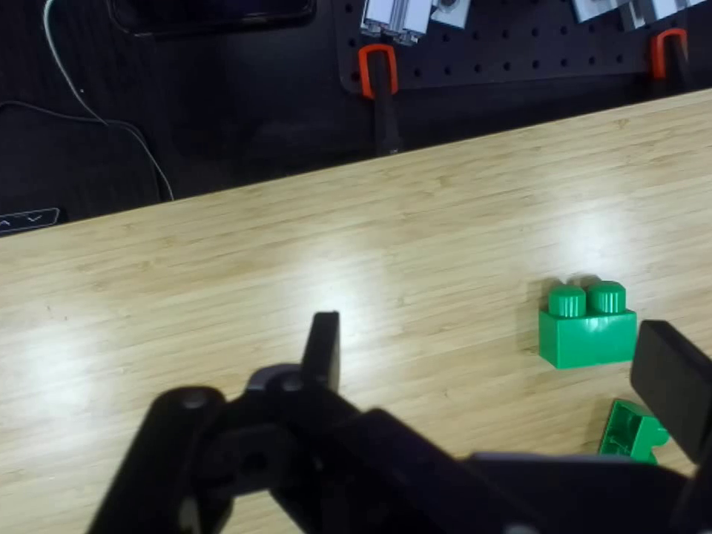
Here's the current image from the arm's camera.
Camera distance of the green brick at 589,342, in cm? 39.6 cm
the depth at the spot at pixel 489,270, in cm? 41.2 cm
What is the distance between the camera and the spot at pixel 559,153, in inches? 15.8 in
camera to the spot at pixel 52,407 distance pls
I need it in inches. 15.8 in
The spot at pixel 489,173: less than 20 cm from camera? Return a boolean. false
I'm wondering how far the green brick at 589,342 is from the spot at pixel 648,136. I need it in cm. 16.4 cm
